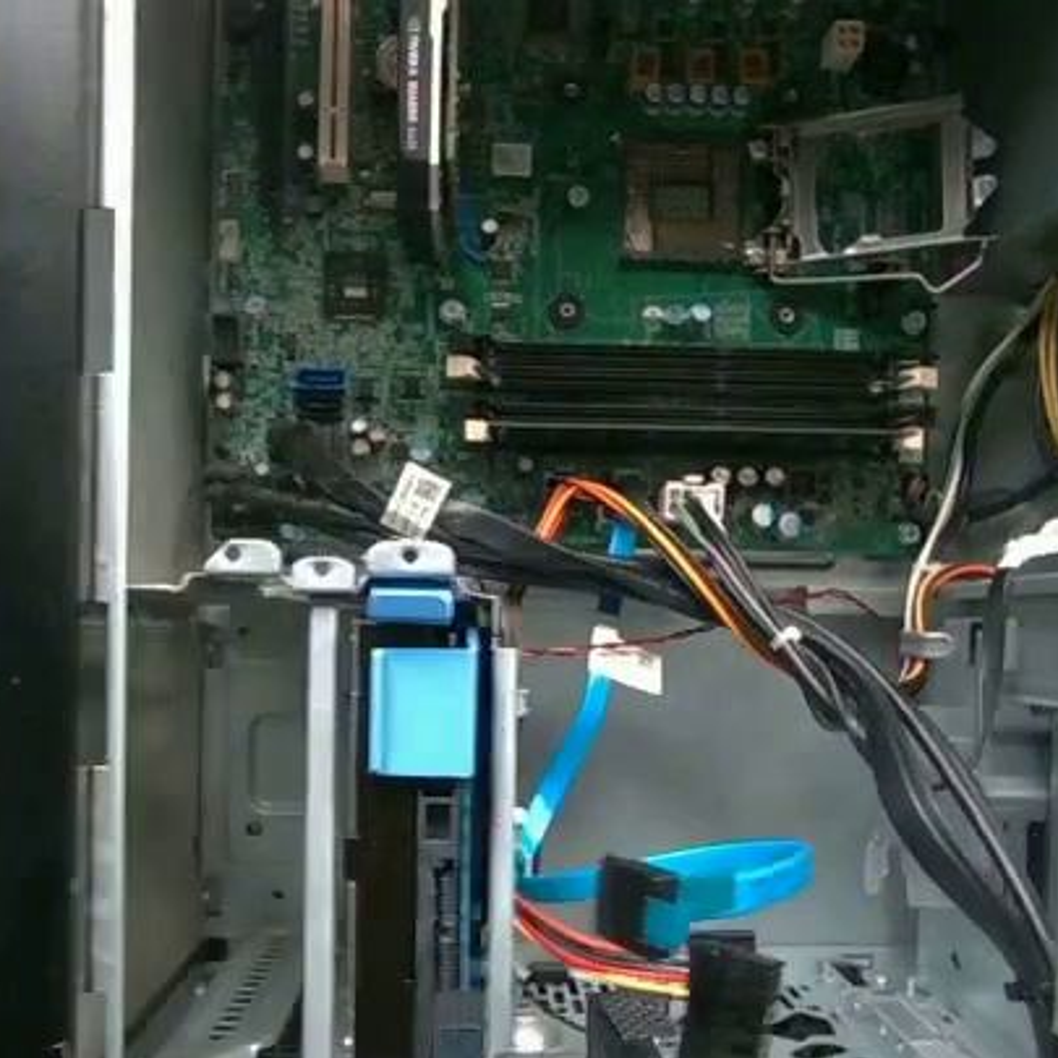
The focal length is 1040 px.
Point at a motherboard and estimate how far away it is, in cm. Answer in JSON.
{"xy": [513, 223], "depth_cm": 35.0}
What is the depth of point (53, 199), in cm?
19.3
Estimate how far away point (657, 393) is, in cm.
34.6
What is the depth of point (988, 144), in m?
0.32
